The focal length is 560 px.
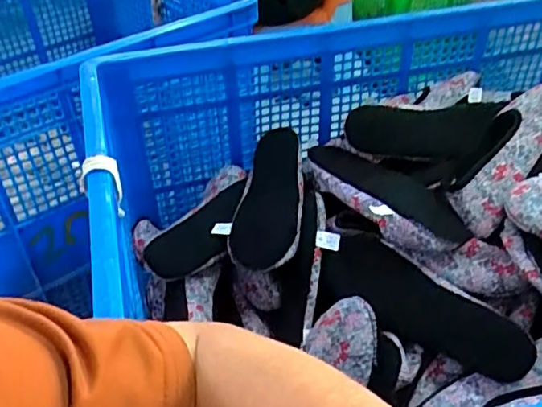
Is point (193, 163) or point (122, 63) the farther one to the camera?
point (193, 163)

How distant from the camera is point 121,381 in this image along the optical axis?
0.230 metres

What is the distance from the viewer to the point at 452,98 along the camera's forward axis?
2.887 feet

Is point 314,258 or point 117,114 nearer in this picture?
point 314,258

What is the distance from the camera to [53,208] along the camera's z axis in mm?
921

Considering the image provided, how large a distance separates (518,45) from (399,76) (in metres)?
0.236

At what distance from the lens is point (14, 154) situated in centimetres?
84.7

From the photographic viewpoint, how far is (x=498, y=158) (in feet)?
2.350

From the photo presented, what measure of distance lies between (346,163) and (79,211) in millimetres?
454

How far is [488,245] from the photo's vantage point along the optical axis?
69.5 centimetres

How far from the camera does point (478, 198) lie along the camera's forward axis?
0.696 metres

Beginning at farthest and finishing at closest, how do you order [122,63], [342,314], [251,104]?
[251,104]
[122,63]
[342,314]

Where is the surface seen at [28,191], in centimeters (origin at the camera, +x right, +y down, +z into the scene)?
(-38.1, -1.8, 88.7)

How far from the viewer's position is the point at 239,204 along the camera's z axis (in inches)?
31.56

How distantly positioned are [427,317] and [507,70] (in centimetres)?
53.7

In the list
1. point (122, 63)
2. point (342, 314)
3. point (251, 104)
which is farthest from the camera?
point (251, 104)

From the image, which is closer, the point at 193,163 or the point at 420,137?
the point at 420,137

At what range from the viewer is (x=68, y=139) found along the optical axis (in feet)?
2.921

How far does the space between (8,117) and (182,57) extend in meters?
0.263

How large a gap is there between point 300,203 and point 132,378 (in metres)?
0.564

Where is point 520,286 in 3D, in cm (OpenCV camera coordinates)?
(30.2, 10.1, 68.2)

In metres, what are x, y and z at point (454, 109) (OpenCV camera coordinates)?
(0.278, -0.142, 0.852)

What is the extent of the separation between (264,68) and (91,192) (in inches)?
15.83
